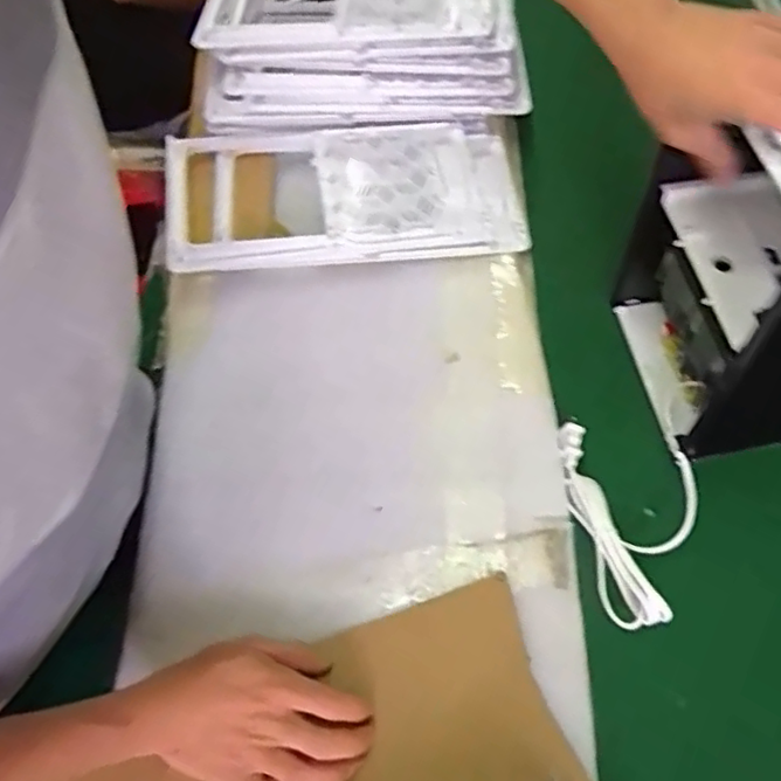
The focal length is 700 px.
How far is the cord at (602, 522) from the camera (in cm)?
64.0
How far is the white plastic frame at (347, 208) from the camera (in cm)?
81.8
